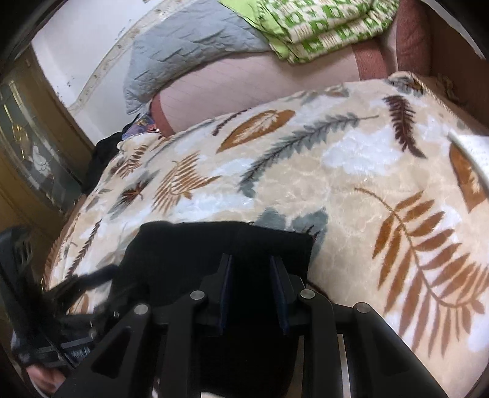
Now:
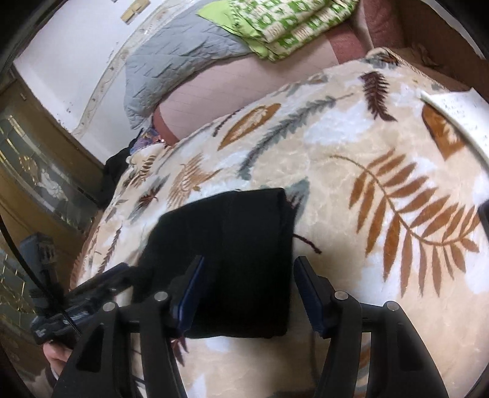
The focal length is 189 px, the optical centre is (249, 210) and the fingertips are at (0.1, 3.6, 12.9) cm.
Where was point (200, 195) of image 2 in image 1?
[191, 204]
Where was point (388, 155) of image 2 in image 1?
[416, 197]
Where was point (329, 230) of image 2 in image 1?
[346, 281]
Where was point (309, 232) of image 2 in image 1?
[323, 280]
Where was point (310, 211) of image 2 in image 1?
[326, 253]
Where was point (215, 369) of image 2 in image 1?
out of view
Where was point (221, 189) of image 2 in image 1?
[218, 203]
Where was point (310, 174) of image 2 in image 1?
[330, 206]
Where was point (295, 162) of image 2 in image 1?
[311, 186]
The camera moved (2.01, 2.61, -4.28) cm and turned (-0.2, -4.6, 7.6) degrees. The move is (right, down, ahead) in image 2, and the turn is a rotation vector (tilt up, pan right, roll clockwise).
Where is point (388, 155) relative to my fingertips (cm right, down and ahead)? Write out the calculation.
Same point in image 1: (416, 197)
Lens distortion: too large to triangulate
Estimated depth ≈ 16.2 cm
Right of the camera ≈ 15.6 cm
Down from the camera ≈ -6.3 cm
From the fingertips = (right, down, depth) − fingertips = (15.6, -6.3, 16.2) − (0.1, 3.6, 12.9) = (15.5, -9.9, 3.3) cm
Would the fingertips close on that exact spot? no
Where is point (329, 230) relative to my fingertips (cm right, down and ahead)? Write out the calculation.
Same point in image 1: (346, 281)
Lens distortion: too large to triangulate
Estimated depth ≈ 16.3 cm
Right of the camera ≈ 7.4 cm
Down from the camera ≈ 1.8 cm
From the fingertips = (right, down, depth) − fingertips = (7.4, 1.8, 16.3) − (0.1, 3.6, 12.9) = (7.3, -1.8, 3.4) cm
Would the fingertips close on that exact spot? no
